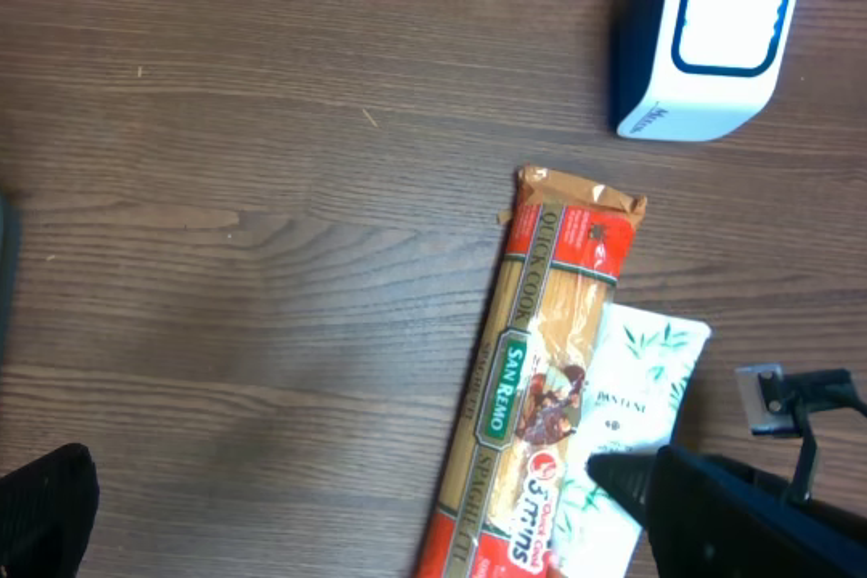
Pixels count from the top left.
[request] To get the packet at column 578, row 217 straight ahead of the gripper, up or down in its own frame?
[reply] down
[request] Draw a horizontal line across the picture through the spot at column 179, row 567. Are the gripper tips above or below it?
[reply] above
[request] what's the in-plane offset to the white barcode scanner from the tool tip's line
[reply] right 22.1cm / up 6.7cm
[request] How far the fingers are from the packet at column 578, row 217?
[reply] 31.4cm
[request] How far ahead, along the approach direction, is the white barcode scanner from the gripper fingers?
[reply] 31.2cm
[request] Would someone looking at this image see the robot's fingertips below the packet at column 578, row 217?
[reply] yes
